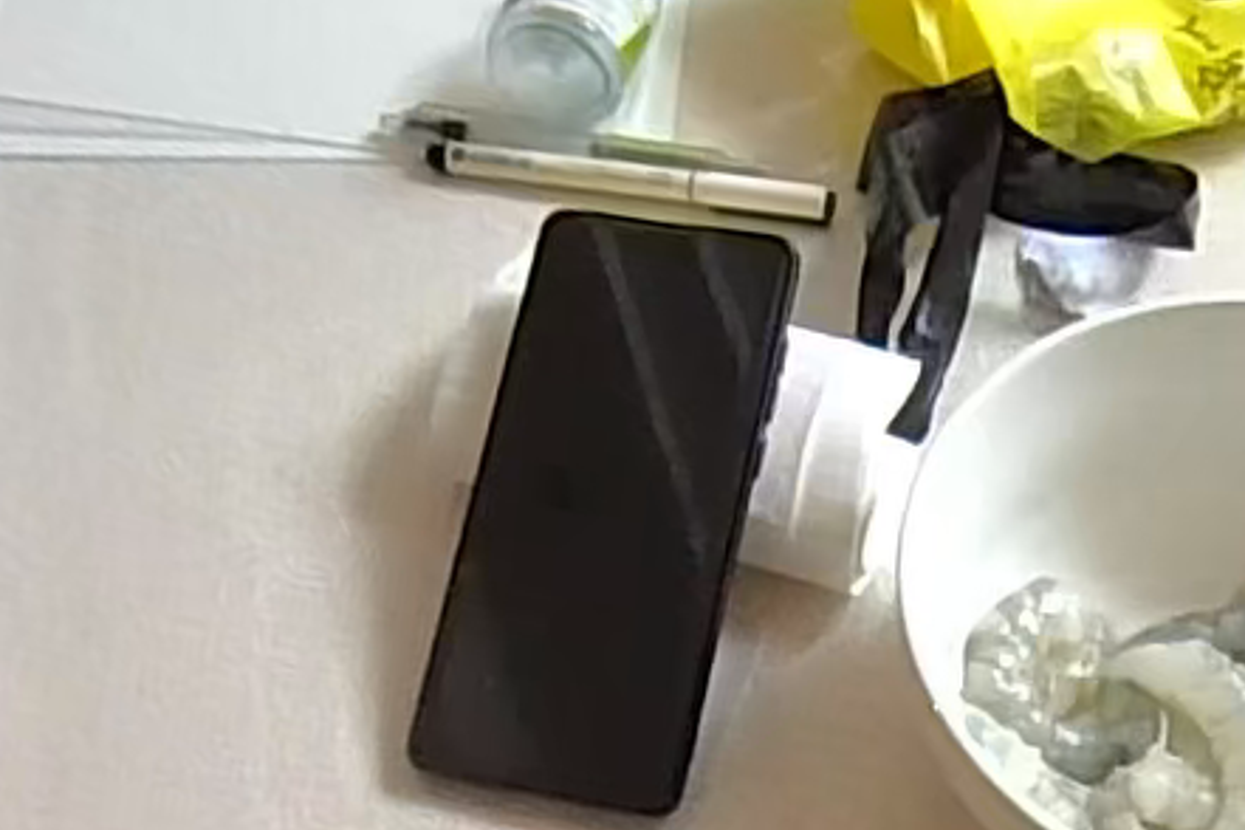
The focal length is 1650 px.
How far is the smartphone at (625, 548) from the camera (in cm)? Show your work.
Opposite edges: (664, 220), (531, 802)
True size parallel to the image plane ≈ 16.4 cm
Size in the image = √((664 - 531)² + (802 - 220)²) = 597 px
Depth = focal length · true size / size in the image = 1650 · 16.4 / 597 = 45.3 cm
